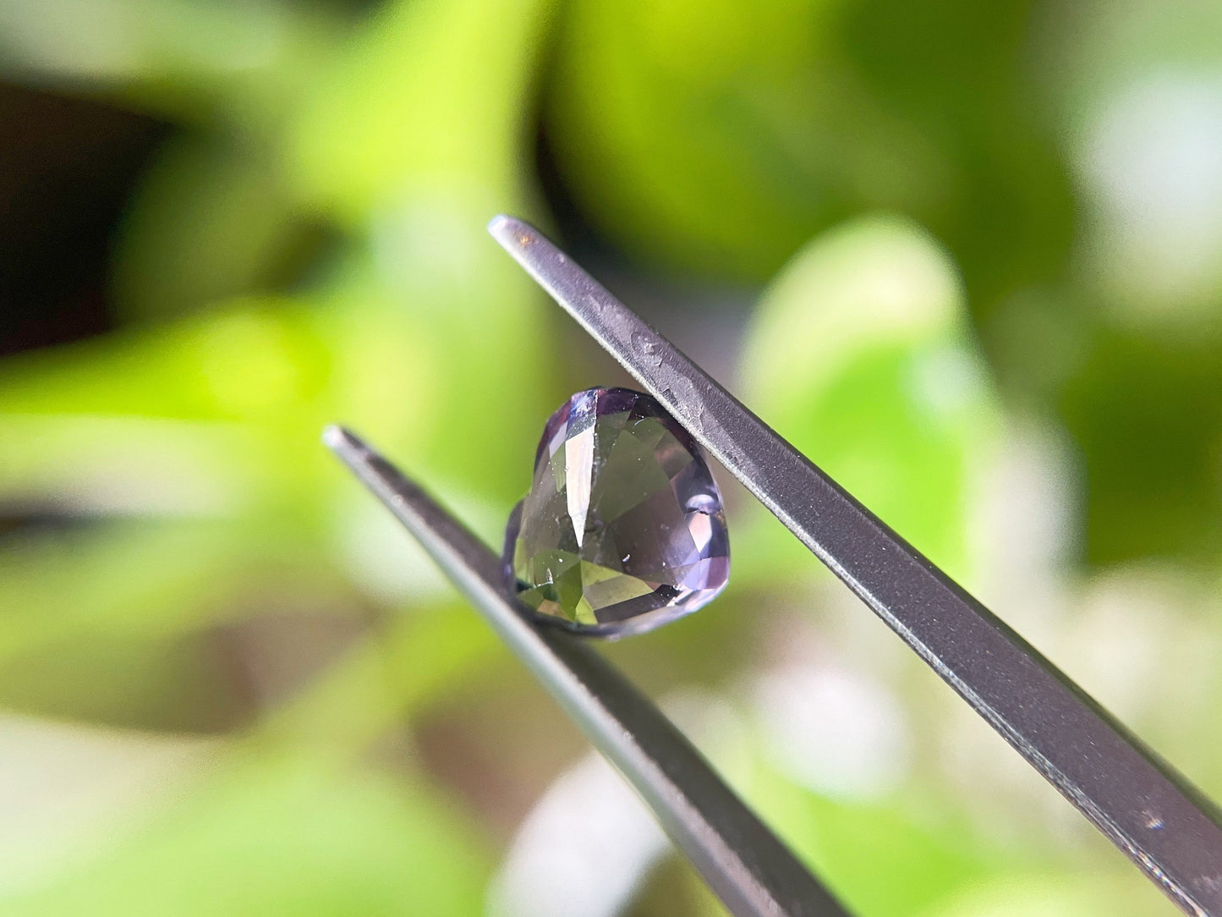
Input: Estimate how far from the lens the green leaf at (876, 383) is. In m, please. Number only.
Output: 0.118
